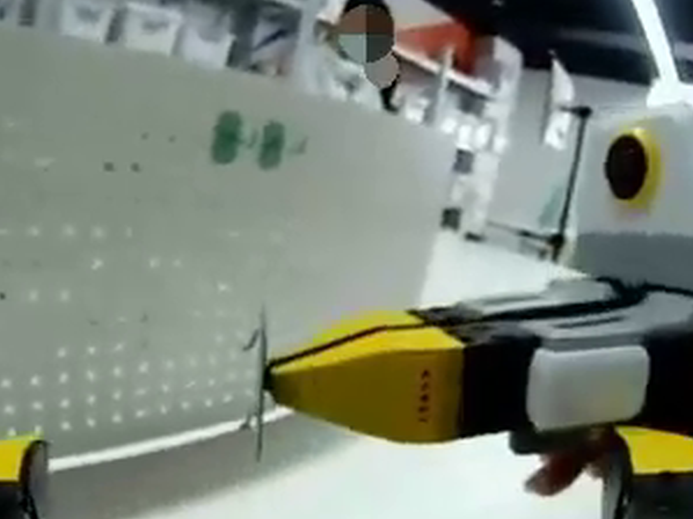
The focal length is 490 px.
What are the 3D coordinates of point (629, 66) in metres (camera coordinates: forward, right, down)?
(4.607, 3.245, -2.089)

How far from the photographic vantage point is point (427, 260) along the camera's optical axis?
704 millimetres

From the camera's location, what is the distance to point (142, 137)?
1.131ft

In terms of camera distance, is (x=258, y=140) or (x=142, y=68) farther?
(x=258, y=140)

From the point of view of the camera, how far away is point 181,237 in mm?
400

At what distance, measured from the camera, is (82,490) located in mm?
358

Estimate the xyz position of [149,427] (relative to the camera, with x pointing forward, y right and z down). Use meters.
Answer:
(0.439, -0.190, 0.169)

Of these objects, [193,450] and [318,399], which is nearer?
[318,399]

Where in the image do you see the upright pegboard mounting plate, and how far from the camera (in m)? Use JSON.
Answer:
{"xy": [84, 246], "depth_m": 0.338}

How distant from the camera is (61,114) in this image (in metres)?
0.291

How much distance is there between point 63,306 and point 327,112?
0.306 m

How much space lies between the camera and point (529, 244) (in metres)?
2.368

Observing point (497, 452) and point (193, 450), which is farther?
point (497, 452)

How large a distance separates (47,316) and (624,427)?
0.375m

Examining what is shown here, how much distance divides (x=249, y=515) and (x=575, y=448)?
34.5 centimetres

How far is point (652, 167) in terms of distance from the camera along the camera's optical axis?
13.7cm

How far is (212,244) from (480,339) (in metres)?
0.345

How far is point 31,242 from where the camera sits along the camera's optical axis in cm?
30.4
